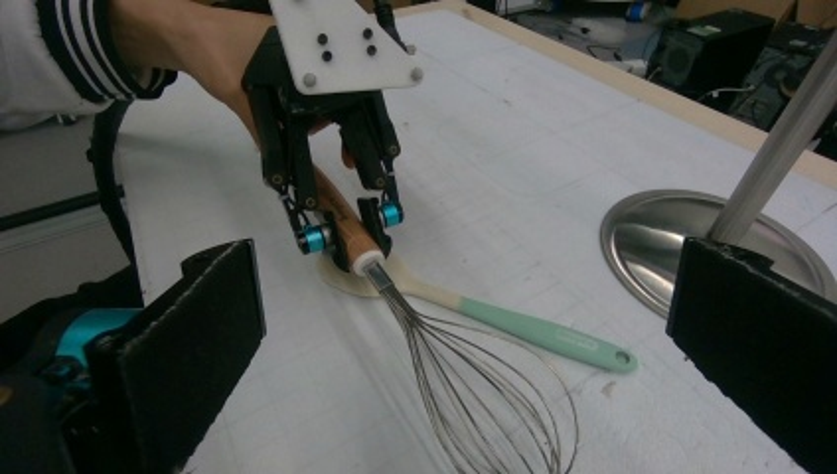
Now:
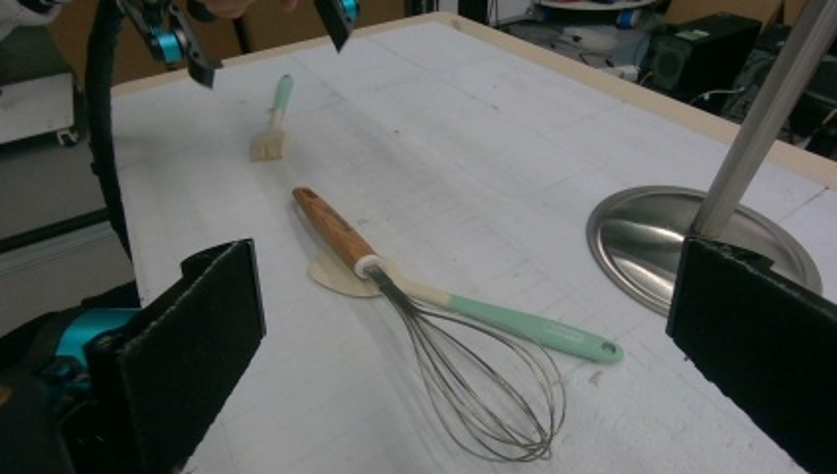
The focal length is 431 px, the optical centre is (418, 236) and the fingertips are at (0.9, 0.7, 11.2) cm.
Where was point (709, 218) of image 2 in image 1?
[728, 226]
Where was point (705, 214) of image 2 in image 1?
[724, 221]
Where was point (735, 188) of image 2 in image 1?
[758, 197]
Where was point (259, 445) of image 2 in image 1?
[264, 448]
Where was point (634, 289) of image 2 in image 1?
[648, 297]
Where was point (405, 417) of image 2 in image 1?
[415, 424]
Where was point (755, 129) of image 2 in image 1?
[783, 137]
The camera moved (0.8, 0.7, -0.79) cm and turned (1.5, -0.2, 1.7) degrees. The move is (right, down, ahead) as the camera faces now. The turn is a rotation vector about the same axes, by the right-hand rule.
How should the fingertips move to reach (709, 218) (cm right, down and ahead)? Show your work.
In image 1: (728, 226)
Lens distortion: small
With the camera's turn undone = (728, 226) rotated by (-1.5, 0.2, -1.7) degrees = (730, 228)
Shift in x = 730 - 709 = 21 px
Pixels from centre = 730 - 418 = 312 px
Depth = (focal length * move right - pixels from centre * move ahead) / shift = (431 * 0.8 - 312 * (-0.79)) / 21 = (344.8 - (-246.48)) / 21 = 591.28 / 21 = 28.2 cm
Right of the camera ≈ 19.3 cm
Down from the camera ≈ -1.2 cm
Offset = (right, down, depth) - fingertips = (19.3, -1.2, 28.2) - (0.9, 0.7, 11.2) = (18.4, -1.9, 17.0) cm
Would closing now pinch that exact spot? no
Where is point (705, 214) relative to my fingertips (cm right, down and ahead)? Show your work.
In image 1: (724, 221)
Lens distortion: small
With the camera's turn undone = (724, 221) rotated by (-1.5, 0.2, -1.7) degrees = (726, 223)
Shift in x = 726 - 705 = 21 px
Pixels from centre = 726 - 418 = 308 px
Depth = (focal length * move right - pixels from centre * move ahead) / shift = (431 * 0.8 - 308 * (-0.79)) / 21 = (344.8 - (-243.32)) / 21 = 588.12 / 21 = 28.0 cm
Right of the camera ≈ 18.9 cm
Down from the camera ≈ -1.4 cm
Offset = (right, down, depth) - fingertips = (18.9, -1.4, 28.0) - (0.9, 0.7, 11.2) = (18.0, -2.1, 16.8) cm
Would closing now pinch that exact spot? no
